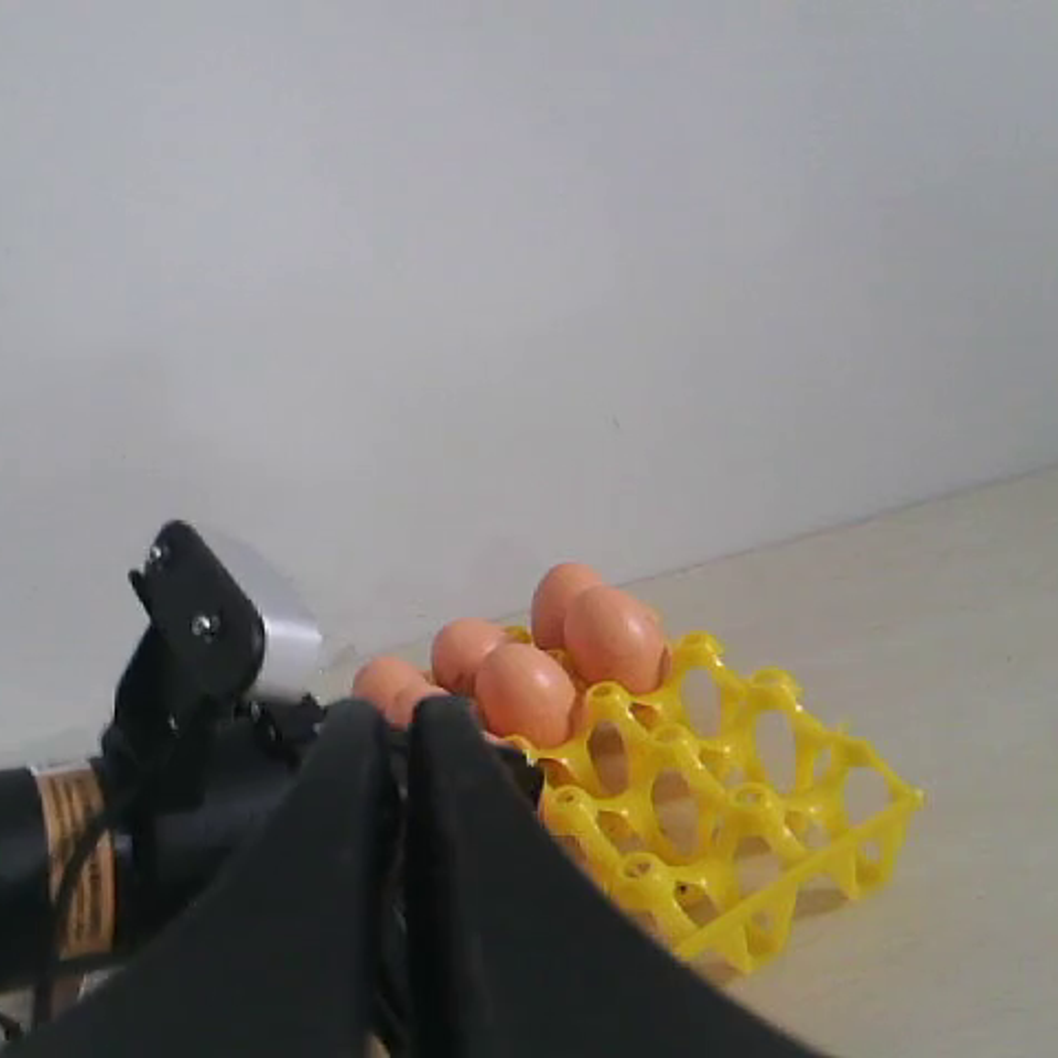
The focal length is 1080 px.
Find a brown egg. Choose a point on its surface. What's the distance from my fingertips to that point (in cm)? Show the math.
Where the fingertips would meet: pixel (399, 769), depth ≈ 12.0 cm
Brown egg: pixel (523, 688), depth ≈ 44.1 cm
Ahead = object depth − fingertip depth = 44.1 − 12.0 = 32.1 cm
Right of the fingertips ≈ 4.9 cm
Down from the fingertips ≈ 5.2 cm
Distance = √(ahead² + right² + down²) = √(32.1² + 4.9² + 5.2²) = 32.9 cm
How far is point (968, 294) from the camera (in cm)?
56.3
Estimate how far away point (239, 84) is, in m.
0.54
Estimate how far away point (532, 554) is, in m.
0.65
